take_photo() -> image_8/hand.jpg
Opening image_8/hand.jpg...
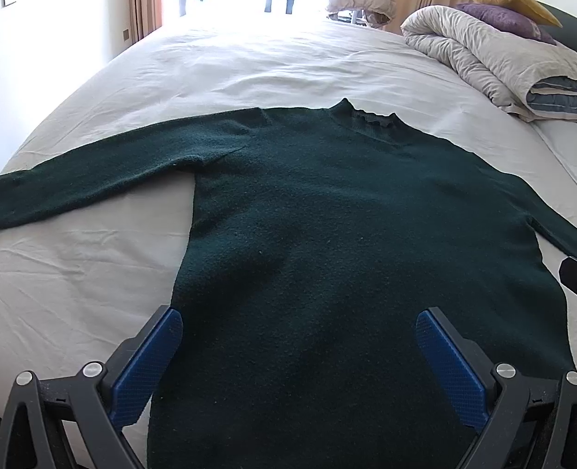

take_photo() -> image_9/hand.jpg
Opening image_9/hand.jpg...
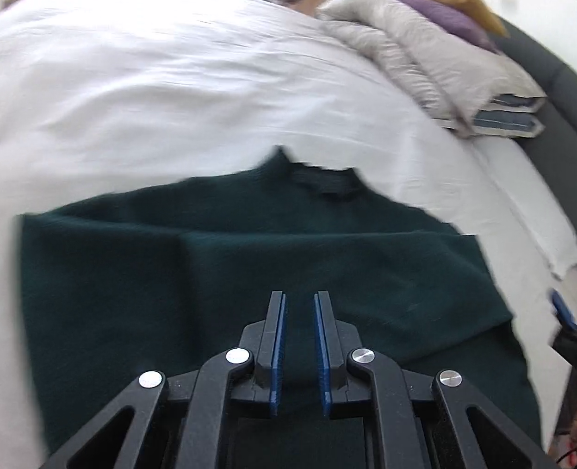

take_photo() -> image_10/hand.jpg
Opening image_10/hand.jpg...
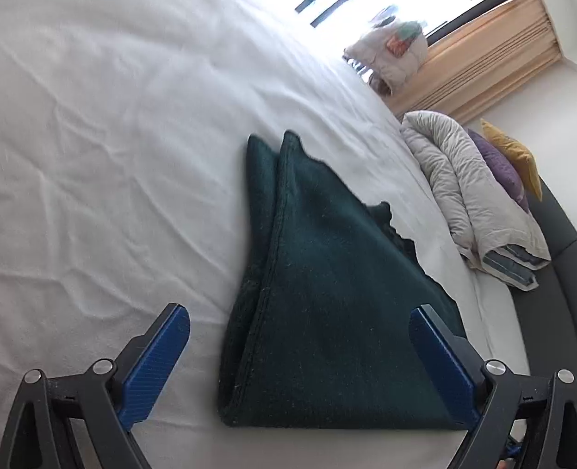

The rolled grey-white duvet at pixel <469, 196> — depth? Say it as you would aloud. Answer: One hundred forty-five centimetres
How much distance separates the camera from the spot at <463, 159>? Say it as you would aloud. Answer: One hundred fifty-seven centimetres
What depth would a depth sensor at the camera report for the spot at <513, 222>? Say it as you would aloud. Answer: One hundred thirty-one centimetres
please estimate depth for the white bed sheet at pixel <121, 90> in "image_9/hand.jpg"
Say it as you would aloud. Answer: Thirty-two centimetres
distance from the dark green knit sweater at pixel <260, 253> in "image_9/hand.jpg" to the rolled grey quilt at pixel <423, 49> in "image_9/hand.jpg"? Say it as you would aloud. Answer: One hundred forty-three centimetres
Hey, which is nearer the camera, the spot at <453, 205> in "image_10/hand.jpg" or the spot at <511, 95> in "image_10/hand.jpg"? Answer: The spot at <453, 205> in "image_10/hand.jpg"
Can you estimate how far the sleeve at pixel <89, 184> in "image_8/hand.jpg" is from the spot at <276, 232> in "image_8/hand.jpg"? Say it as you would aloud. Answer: Twenty-seven centimetres
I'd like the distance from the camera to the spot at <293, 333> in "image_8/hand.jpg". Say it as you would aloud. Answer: Twenty-three centimetres
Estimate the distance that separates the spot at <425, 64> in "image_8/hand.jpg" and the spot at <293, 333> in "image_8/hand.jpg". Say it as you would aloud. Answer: One hundred eighteen centimetres
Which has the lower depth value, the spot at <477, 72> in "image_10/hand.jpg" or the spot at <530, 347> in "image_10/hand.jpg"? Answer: The spot at <530, 347> in "image_10/hand.jpg"
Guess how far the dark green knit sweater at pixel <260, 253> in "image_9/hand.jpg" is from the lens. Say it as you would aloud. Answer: Twenty-three centimetres
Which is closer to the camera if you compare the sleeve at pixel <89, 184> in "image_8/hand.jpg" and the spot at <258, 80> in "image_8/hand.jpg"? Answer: The sleeve at pixel <89, 184> in "image_8/hand.jpg"
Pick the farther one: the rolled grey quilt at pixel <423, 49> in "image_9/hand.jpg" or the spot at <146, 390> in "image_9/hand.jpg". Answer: The rolled grey quilt at pixel <423, 49> in "image_9/hand.jpg"
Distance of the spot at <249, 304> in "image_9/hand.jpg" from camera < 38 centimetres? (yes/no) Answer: Yes
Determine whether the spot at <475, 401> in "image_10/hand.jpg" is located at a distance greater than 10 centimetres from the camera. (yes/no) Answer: No
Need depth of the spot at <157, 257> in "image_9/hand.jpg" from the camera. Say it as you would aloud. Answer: Twenty-one centimetres
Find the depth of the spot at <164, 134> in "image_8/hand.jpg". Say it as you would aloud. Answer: Forty centimetres
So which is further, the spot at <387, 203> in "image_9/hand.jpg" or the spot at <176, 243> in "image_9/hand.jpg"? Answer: The spot at <387, 203> in "image_9/hand.jpg"
